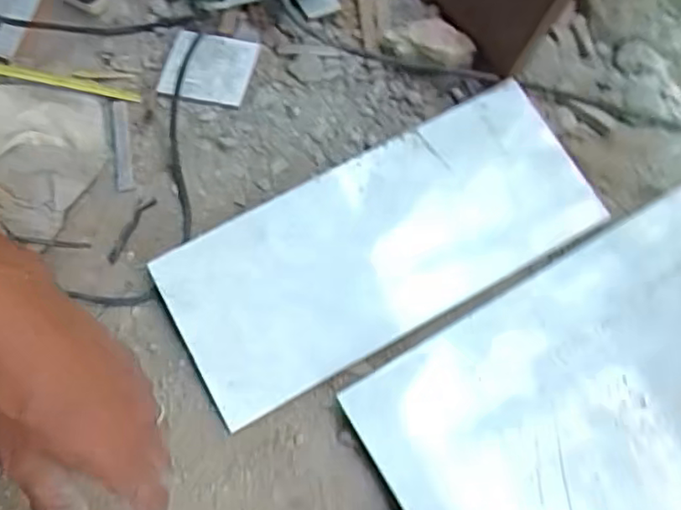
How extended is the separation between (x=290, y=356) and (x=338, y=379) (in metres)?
0.046

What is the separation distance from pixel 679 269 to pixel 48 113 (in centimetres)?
61.9

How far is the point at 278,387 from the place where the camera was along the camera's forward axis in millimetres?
523

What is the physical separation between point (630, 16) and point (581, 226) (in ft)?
0.879

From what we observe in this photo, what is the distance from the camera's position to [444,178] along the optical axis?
0.590 meters

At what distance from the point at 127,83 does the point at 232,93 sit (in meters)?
0.118

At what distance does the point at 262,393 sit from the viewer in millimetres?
521

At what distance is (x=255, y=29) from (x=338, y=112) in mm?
139

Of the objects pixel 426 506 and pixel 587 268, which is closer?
pixel 426 506

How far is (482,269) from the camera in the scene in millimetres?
563

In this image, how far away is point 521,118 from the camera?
0.603 m

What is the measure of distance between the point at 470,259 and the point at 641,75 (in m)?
0.307

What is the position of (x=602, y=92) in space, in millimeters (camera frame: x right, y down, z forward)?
(284, -176, 671)

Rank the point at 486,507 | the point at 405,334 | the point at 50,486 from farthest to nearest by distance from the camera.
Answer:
1. the point at 405,334
2. the point at 486,507
3. the point at 50,486

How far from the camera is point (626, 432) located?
50.0cm

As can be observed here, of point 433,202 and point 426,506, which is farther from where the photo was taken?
point 433,202

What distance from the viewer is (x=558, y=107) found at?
2.136 ft

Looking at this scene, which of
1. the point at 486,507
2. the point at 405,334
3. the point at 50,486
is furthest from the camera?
the point at 405,334

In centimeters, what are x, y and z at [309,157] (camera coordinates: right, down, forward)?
(-3.1, -10.0, 63.2)

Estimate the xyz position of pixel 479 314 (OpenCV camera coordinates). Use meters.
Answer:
(0.121, 0.052, 0.541)

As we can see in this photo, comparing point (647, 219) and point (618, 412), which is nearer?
point (618, 412)

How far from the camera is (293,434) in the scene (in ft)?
1.695

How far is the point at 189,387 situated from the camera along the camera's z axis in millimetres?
538
